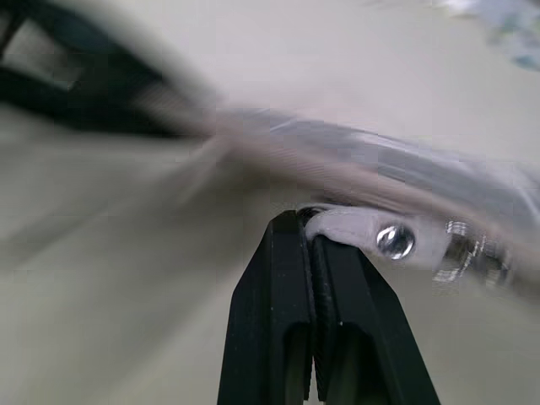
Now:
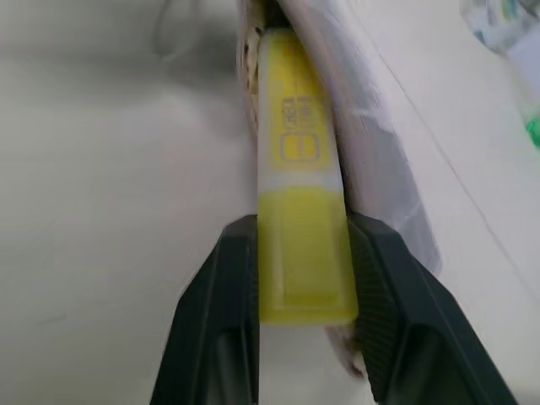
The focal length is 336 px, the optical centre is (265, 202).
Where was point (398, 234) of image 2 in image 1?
on the gripper
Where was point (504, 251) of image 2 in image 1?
out of view
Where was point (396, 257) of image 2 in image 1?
on the gripper
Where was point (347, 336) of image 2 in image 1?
on the gripper
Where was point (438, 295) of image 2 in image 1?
on the gripper
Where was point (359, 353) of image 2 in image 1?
on the gripper
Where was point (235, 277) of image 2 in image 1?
on the gripper
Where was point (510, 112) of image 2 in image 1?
out of view
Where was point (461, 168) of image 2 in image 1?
out of view
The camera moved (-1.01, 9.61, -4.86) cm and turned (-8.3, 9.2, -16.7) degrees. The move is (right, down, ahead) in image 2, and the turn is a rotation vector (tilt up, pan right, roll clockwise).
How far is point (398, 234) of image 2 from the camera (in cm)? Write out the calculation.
Match in image 1: it moves with the camera, so can't triangulate
Depth ≈ 7.6 cm
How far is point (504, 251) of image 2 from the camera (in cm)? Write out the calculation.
Match in image 1: out of view, so can't triangulate
Depth ≈ 24.9 cm
